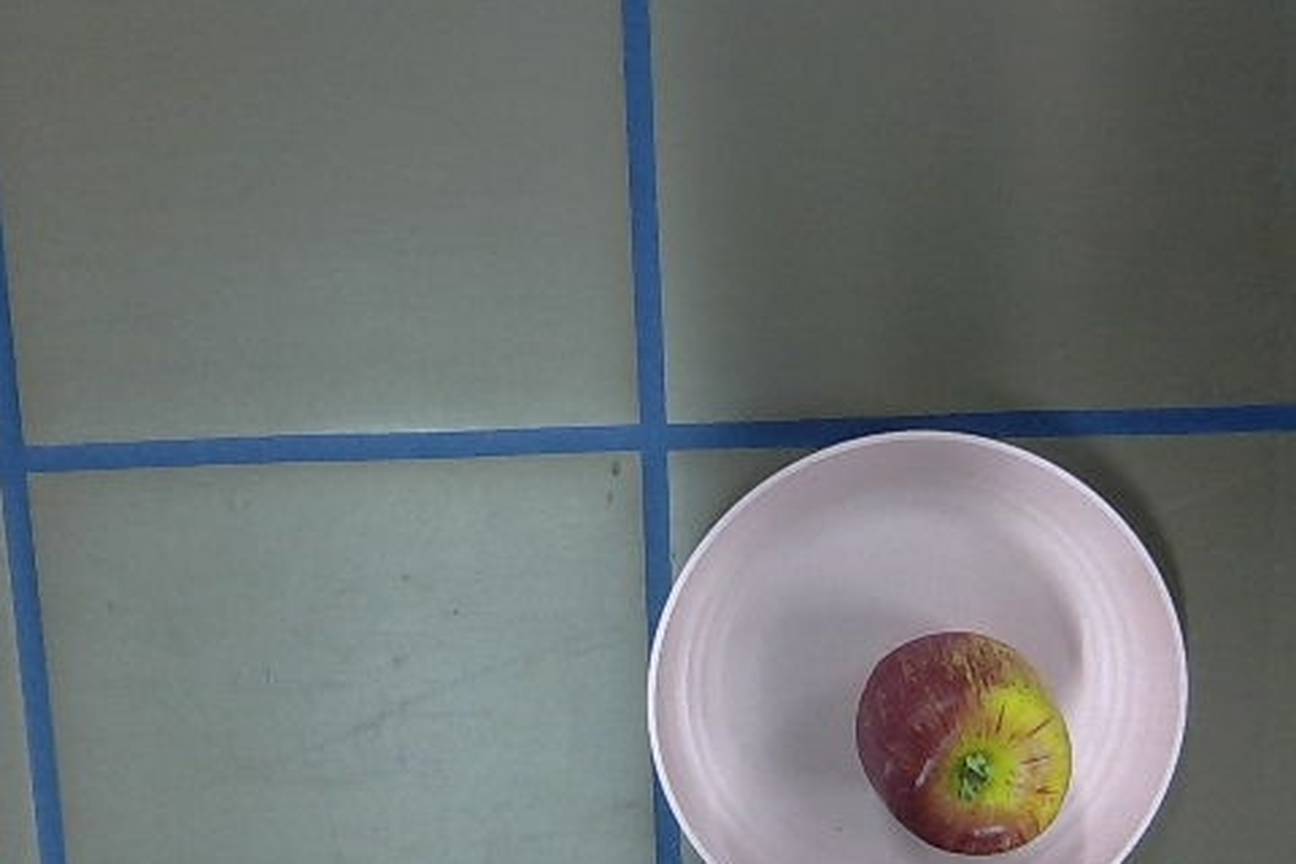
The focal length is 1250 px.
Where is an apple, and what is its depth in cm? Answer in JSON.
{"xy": [959, 724], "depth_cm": 41.1}
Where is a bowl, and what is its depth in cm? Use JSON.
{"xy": [886, 541], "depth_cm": 46.9}
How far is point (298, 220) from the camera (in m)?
0.455
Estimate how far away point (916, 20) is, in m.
0.451
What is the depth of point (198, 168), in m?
0.452
